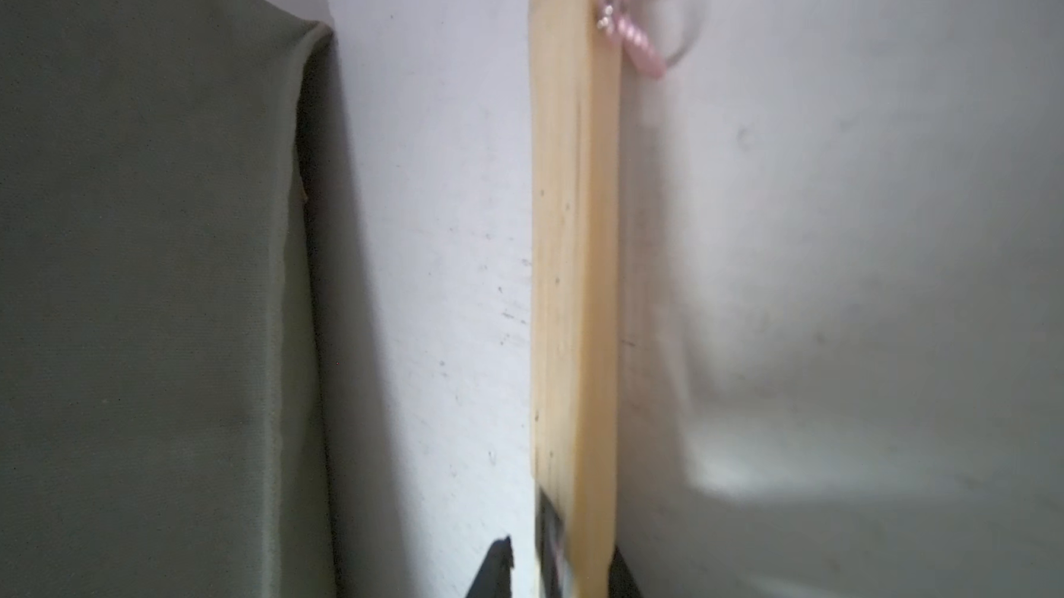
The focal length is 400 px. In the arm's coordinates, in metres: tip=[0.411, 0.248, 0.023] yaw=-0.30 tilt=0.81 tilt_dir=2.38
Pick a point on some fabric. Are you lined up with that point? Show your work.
Fabric: pixel (161, 560)
Where the gripper would land if lowered straight down: (553, 561)
Offset right in the image ≈ -0.107 m
Offset up in the image ≈ -0.020 m
Image right, in the arm's axes = (cos(yaw), sin(yaw)) = (cos(-0.30), sin(-0.30)) = (0.955, -0.296)
Image up, in the arm's axes = (-sin(yaw), cos(yaw)) = (0.296, 0.955)
Move = offset right × image right + offset up × image up = -0.107 × (0.955, -0.296) + (-0.020) × (0.296, 0.955) = (-0.108, 0.013) m
Target = tip + move = (0.411, 0.248) + (-0.108, 0.013) = (0.303, 0.261) m
Distance to move = √((-0.108)² + 0.013²) = 0.109 m
Lined up (within 0.02 m)? 0.109 ≥ 0.02, so no
